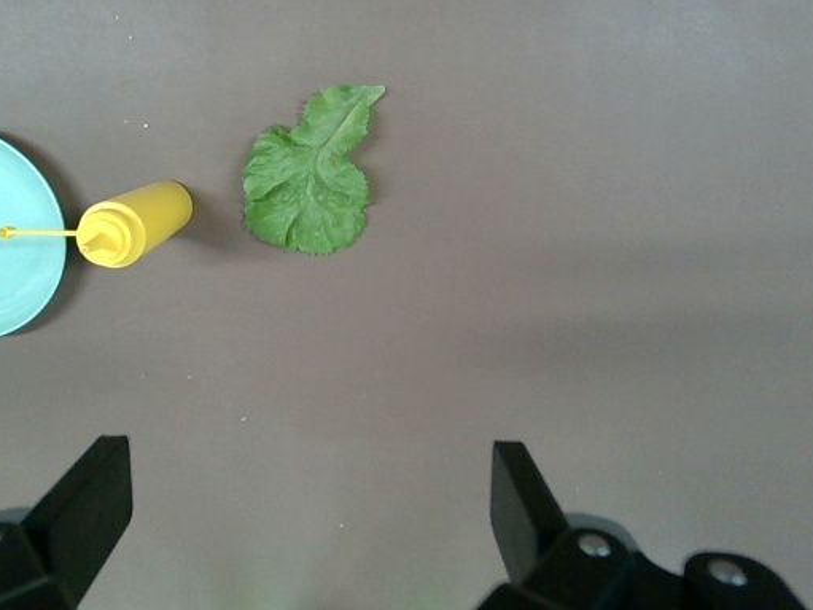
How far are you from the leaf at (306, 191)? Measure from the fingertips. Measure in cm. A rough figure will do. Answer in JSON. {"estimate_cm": 40}
